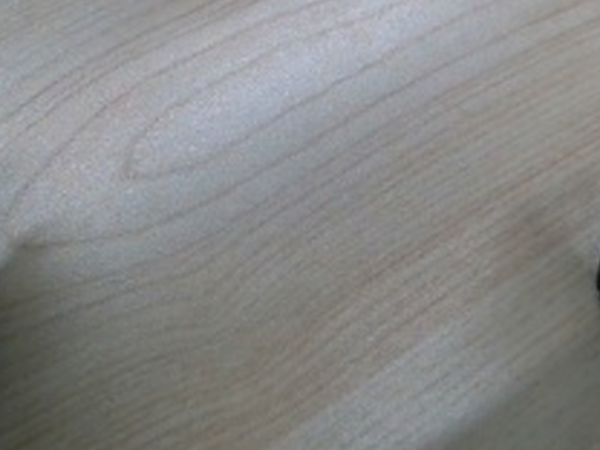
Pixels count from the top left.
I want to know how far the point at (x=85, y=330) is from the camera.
Approx. 3.6 inches.
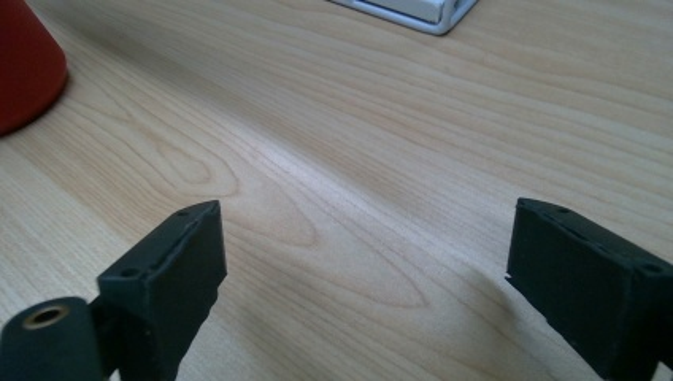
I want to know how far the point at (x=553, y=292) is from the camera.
Approx. 2.9 inches.
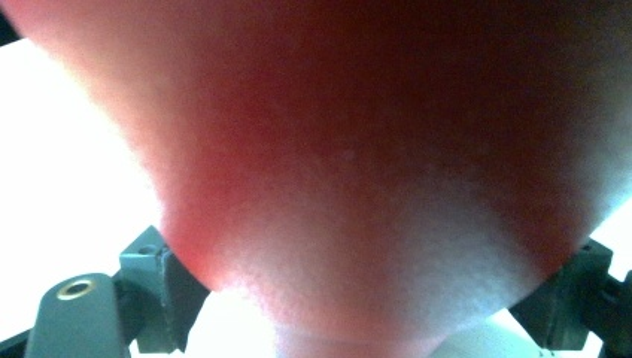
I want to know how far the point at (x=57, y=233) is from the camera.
Approx. 6.4 inches.
